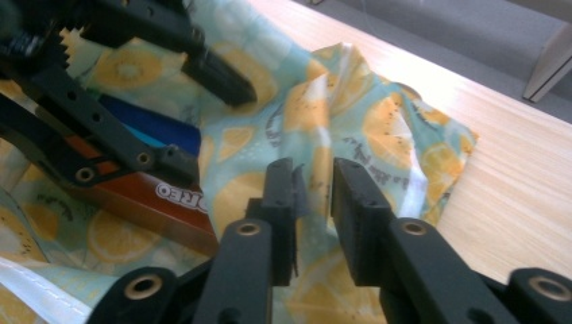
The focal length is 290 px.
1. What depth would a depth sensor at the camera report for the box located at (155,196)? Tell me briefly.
About 7.2 in from the camera.
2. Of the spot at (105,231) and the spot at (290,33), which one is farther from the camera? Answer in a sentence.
The spot at (290,33) sits farther back.
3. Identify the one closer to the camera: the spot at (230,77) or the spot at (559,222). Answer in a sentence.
It's the spot at (230,77).
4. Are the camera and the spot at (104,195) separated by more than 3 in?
Yes.
